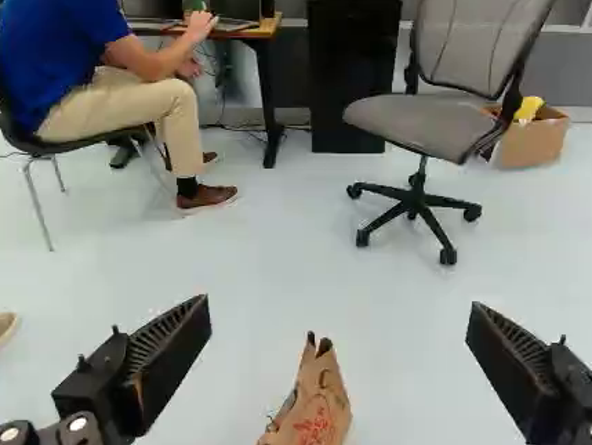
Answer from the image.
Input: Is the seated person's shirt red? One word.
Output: No
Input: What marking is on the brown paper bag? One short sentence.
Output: It has a red printed design on it.
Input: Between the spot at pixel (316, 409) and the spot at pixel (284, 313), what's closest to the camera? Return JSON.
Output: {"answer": "spot at pixel (316, 409)"}
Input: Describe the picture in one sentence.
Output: A gripper is held above a crumpled brown paper bag on a pale floor, with a person sitting at a desk and a grey office chair in the background.
